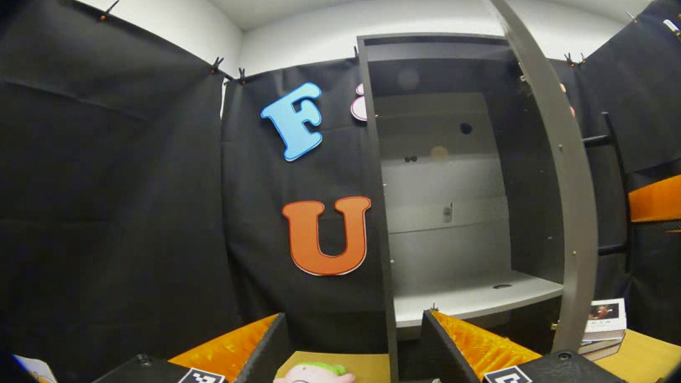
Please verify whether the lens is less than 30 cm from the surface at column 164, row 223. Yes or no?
No

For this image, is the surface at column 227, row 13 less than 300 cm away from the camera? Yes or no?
Yes

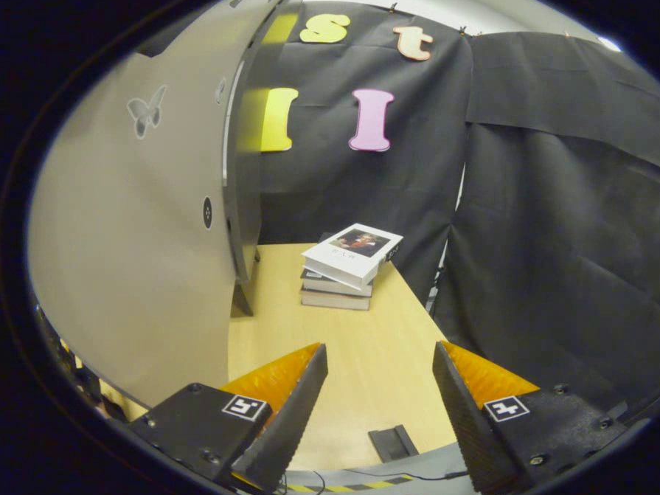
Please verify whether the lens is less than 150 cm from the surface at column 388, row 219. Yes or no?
Yes

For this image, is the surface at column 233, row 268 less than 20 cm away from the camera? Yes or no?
No

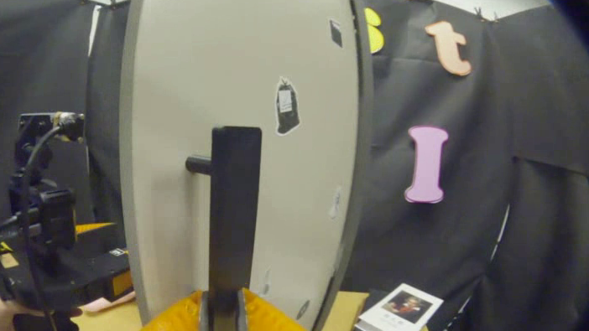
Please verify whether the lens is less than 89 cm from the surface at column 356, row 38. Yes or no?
Yes

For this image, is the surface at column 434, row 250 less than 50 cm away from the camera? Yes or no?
No

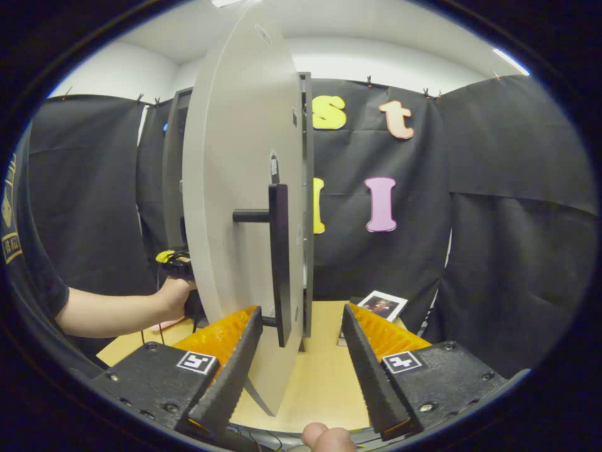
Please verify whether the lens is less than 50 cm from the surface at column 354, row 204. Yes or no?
No

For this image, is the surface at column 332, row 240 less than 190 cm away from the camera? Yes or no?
Yes

